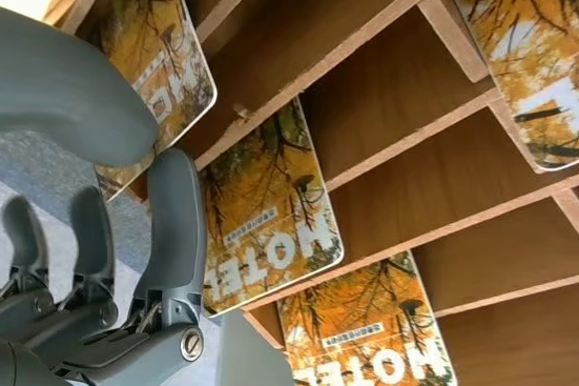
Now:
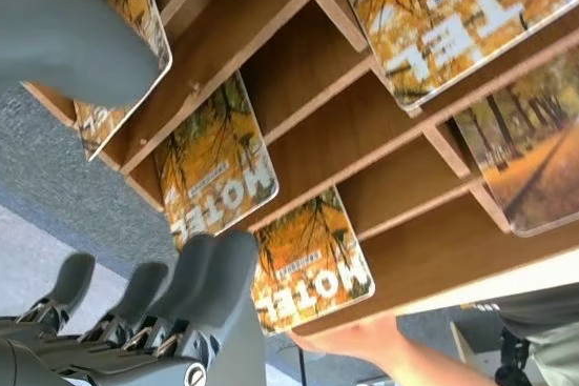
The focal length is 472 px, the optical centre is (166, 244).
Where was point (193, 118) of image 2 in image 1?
[235, 148]
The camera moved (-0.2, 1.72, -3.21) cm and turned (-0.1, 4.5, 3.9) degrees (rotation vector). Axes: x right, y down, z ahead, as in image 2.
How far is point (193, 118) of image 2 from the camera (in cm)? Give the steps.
Same point in image 1: (235, 148)
Lens distortion: small
With the camera's turn undone = (235, 148) rotated by (0.1, -4.5, -3.9) degrees = (191, 145)
Shift in y = 145 - 118 = 27 px
Pixels from centre = 145 - 244 = -99 px
Depth = (focal length * move down - pixels from centre * move ahead) / shift = (472 * 1.72 - (-99) * (-3.21)) / 27 = (811.84 - 317.79) / 27 = 494.05 / 27 = 18.3 cm
